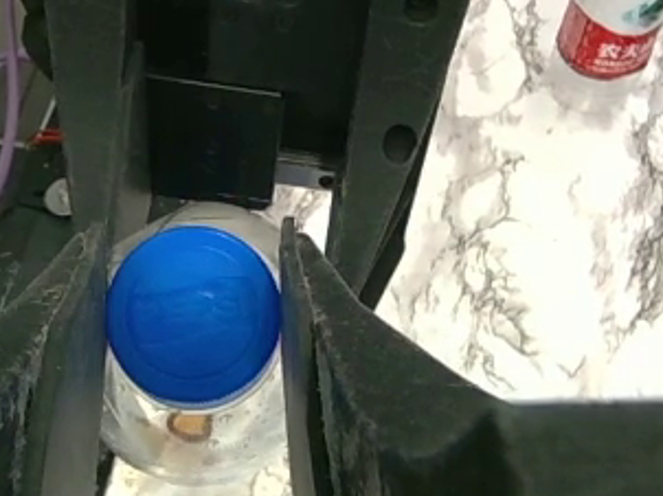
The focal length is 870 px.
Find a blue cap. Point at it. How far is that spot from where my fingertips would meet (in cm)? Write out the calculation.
Where the fingertips would meet: at (196, 254), depth ≈ 14.9 cm
Blue cap: at (194, 295), depth ≈ 14.0 cm
Ahead = object depth - fingertip depth = 14.0 - 14.9 = -0.9 cm
Right of the fingertips ≈ 0.0 cm
Down from the fingertips ≈ 0.5 cm
Distance = √(ahead² + right² + down²) = √((-0.9)² + 0.0² + 0.5²) = 1.0 cm
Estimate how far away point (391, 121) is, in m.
0.202
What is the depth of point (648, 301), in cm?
52.5
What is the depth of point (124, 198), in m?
0.216
